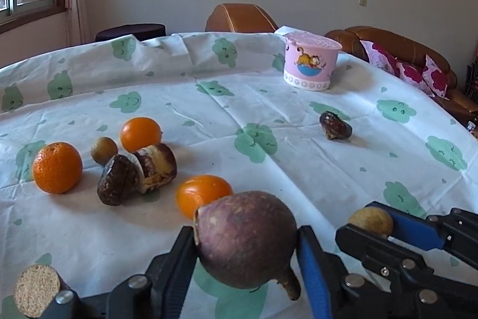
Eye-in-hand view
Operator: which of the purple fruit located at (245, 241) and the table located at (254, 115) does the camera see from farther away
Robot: table
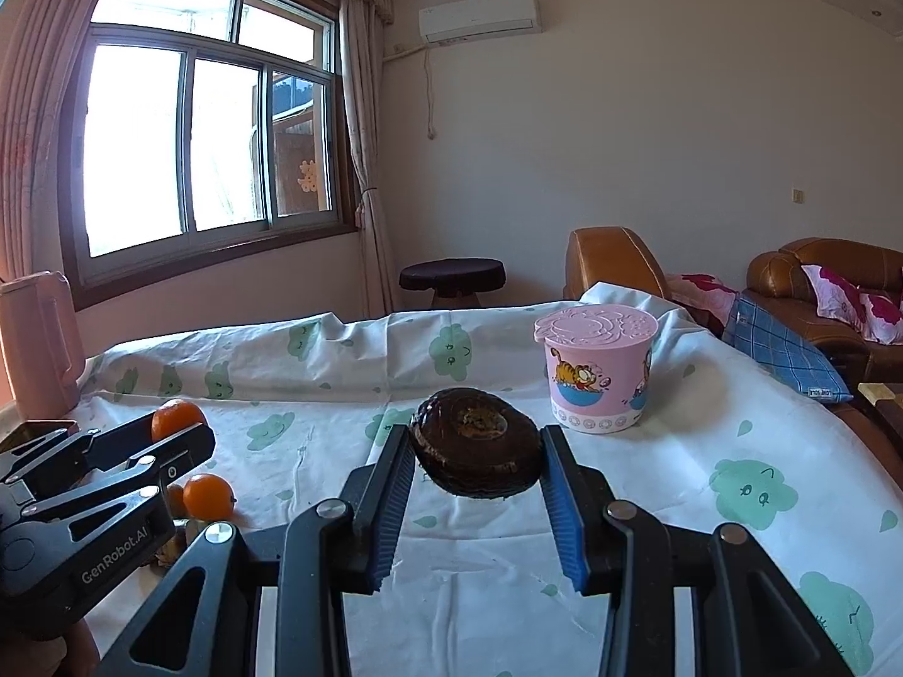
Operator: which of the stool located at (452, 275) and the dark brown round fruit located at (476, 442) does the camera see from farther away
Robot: stool
